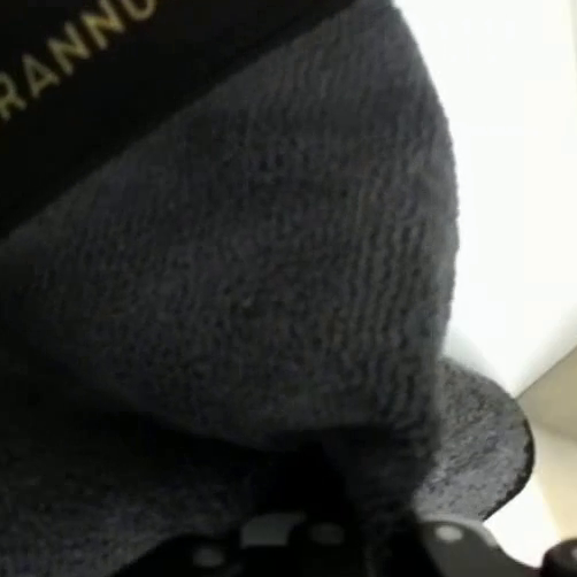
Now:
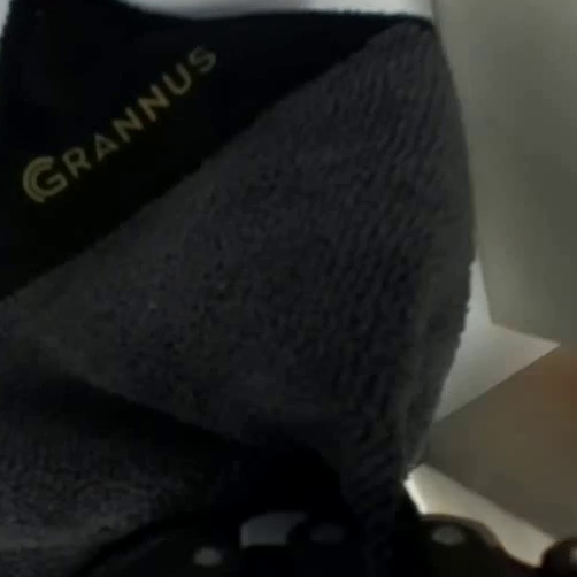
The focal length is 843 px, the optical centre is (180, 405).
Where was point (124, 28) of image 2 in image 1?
out of view
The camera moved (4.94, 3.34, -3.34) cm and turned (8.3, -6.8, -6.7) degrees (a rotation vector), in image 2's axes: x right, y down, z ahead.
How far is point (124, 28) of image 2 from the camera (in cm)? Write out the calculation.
In image 1: out of view, so can't triangulate
Depth ≈ 20.0 cm
